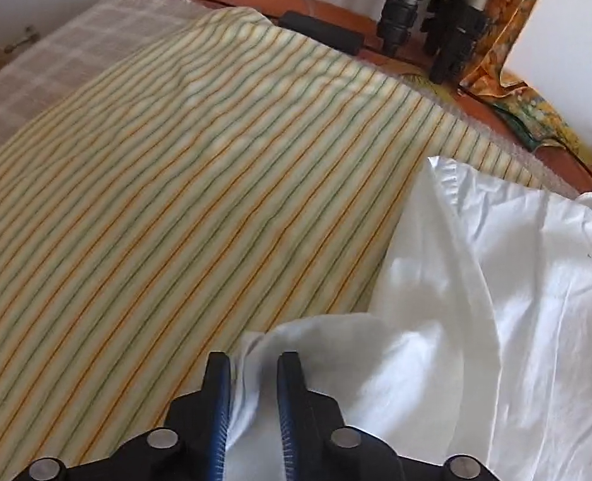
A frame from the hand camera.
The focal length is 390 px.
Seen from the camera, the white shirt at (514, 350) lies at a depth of 164 mm.
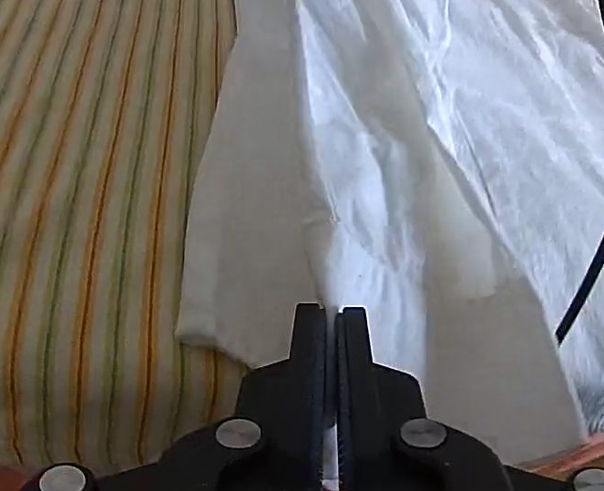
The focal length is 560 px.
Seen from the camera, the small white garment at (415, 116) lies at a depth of 226 mm.
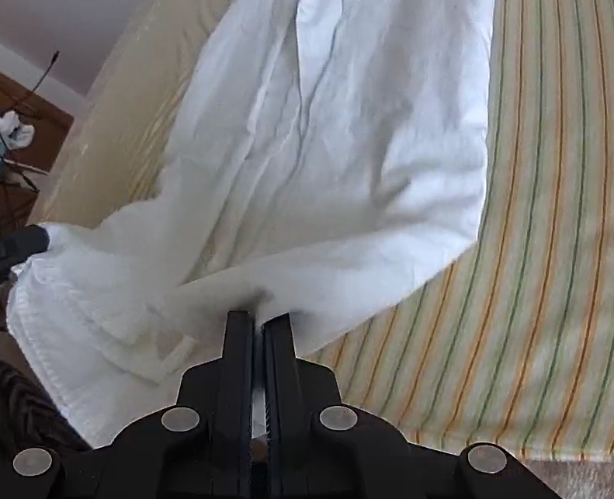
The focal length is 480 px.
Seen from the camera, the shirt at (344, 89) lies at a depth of 238 mm.
